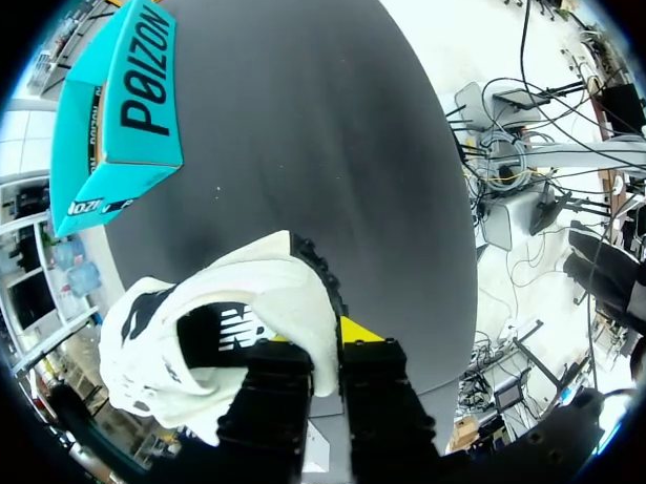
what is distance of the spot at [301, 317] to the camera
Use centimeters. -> 8.9
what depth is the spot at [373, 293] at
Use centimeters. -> 31.8
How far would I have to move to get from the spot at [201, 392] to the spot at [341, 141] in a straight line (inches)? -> 11.8
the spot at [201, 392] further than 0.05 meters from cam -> Yep
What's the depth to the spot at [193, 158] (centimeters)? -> 28.3
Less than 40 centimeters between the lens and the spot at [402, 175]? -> Yep
